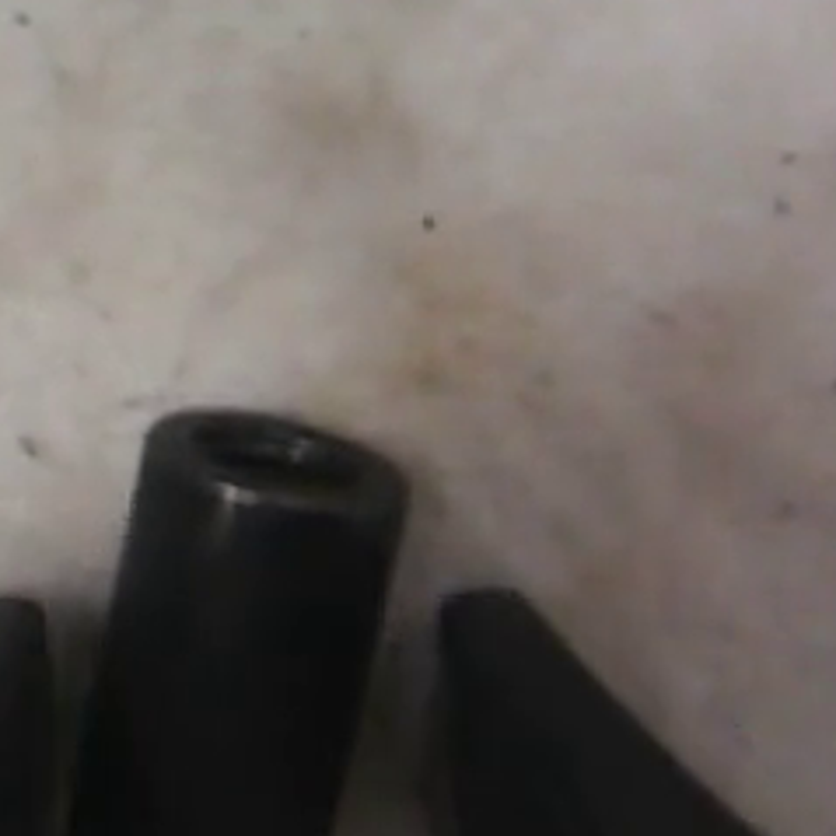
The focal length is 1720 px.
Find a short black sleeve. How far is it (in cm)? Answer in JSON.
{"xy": [229, 683], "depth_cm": 10.7}
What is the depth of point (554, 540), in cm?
12.0
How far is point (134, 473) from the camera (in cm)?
12.1
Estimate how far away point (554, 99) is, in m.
0.11
